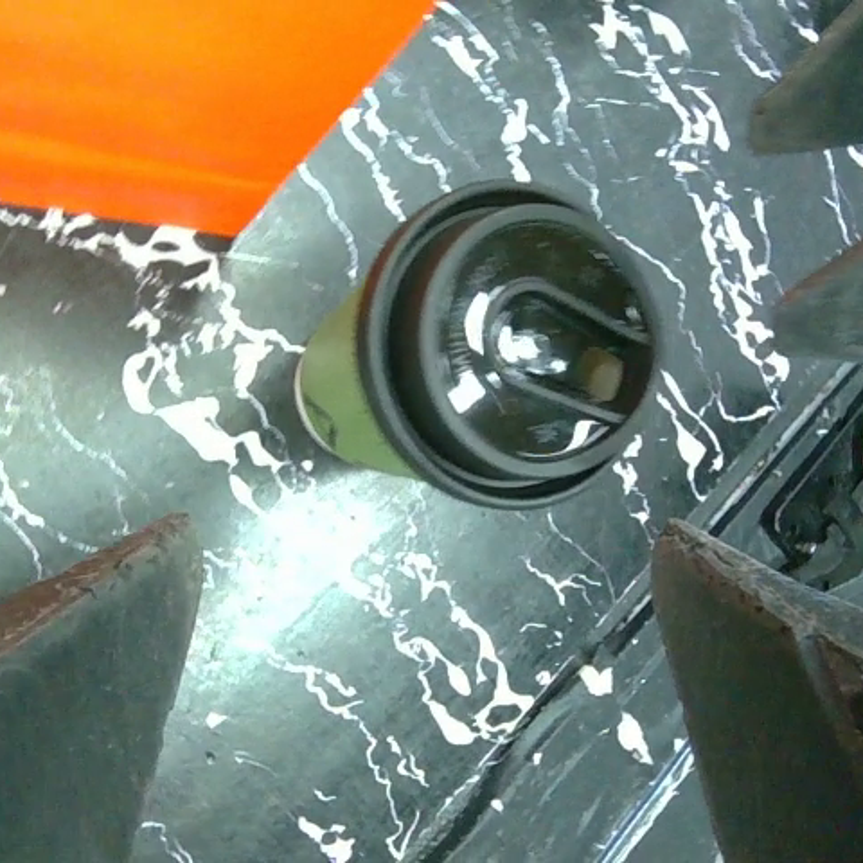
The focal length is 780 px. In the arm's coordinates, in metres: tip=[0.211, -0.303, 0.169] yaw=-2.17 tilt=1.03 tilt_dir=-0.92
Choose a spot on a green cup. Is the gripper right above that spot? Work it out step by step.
Green cup: pixel (475, 382)
Where the gripper would land: (232, 514)
Error right in the image ≈ 0.028 m
Error up in the image ≈ 0.035 m
Image right, in the arm's axes = (cos(yaw), sin(yaw)) = (cos(-2.17), sin(-2.17)) = (-0.564, -0.826)
Image up, in the arm's axes = (-sin(yaw), cos(yaw)) = (0.826, -0.564)
Move = error right × image right + error up × image up = 0.028 × (-0.564, -0.826) + 0.035 × (0.826, -0.564) = (0.013, -0.043) m
Goal = tip + move = (0.211, -0.303) + (0.013, -0.043) = (0.224, -0.346) m
Length of the move = √(0.013² + (-0.043)²) = 0.045 m
Lined up (within 0.02 m)? 0.045 ≥ 0.02, so no
